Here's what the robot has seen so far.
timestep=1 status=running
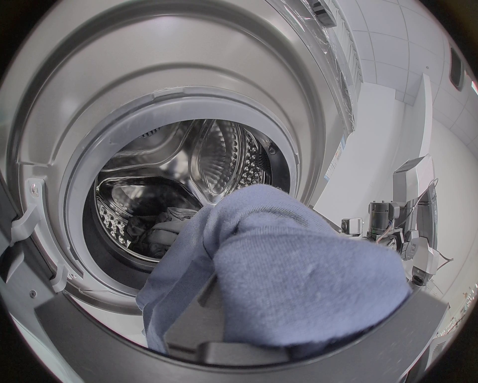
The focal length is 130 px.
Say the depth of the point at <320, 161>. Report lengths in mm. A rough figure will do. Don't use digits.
two hundred seventeen millimetres
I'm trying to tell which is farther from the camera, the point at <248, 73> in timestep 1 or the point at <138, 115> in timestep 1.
the point at <248, 73> in timestep 1
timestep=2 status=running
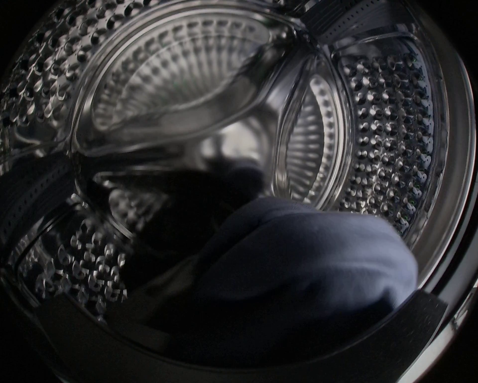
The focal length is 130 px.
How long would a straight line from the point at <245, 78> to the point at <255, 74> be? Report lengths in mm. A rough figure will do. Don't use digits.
fifteen millimetres
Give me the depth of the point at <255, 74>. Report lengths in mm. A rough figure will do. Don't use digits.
one hundred nineteen millimetres
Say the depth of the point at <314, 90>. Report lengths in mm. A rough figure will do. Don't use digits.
one hundred sixty-nine millimetres
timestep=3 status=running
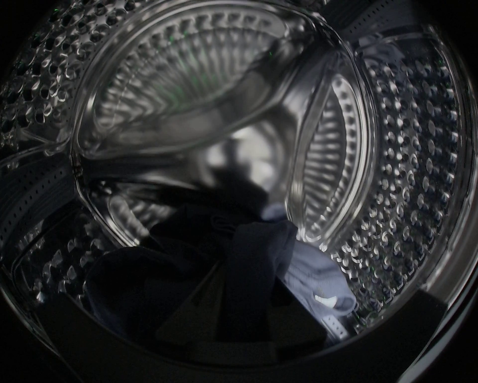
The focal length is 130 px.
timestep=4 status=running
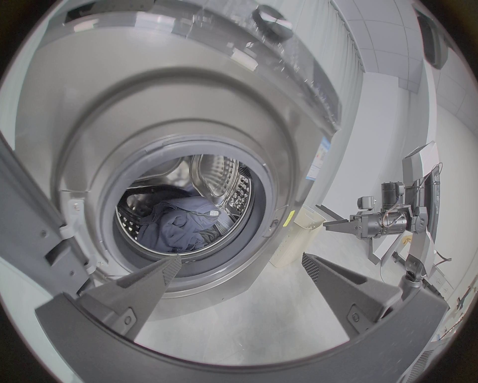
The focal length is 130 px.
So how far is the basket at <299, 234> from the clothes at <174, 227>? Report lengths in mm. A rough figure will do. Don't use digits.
five hundred ninety-two millimetres
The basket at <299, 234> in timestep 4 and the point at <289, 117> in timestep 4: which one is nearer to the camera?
the point at <289, 117> in timestep 4
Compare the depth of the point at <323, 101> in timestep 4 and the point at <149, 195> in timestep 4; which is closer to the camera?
the point at <323, 101> in timestep 4
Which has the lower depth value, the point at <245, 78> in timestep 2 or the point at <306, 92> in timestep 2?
the point at <245, 78> in timestep 2
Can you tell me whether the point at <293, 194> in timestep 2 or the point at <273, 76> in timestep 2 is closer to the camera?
the point at <273, 76> in timestep 2
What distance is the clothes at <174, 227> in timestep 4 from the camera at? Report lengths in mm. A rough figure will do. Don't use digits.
three hundred sixty millimetres
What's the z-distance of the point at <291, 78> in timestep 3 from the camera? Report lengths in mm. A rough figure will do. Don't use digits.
ninety-eight millimetres
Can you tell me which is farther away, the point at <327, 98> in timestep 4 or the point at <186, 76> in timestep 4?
the point at <327, 98> in timestep 4
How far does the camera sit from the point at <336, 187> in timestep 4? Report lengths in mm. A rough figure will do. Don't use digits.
two thousand nine millimetres
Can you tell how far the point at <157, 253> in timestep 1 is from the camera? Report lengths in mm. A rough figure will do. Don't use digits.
two hundred fifty-four millimetres
